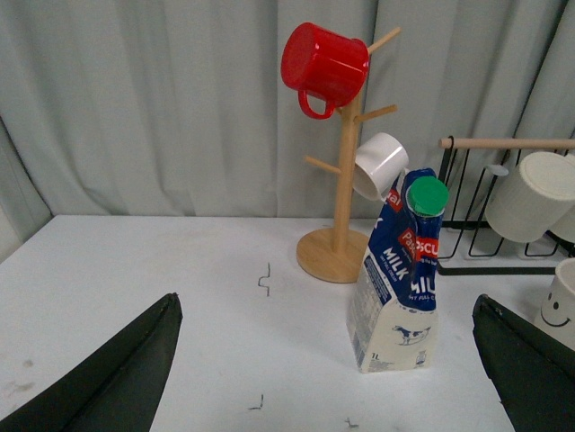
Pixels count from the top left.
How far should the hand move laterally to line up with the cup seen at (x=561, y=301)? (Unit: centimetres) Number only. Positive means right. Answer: 27.5
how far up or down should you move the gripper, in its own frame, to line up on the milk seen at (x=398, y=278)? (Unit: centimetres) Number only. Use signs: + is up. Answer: -13.7
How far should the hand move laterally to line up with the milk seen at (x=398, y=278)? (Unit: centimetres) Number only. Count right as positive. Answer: 9.2
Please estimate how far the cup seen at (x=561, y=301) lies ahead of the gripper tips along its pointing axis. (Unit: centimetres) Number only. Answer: 19.9
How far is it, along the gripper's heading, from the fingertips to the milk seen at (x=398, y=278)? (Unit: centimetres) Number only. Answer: 17.8
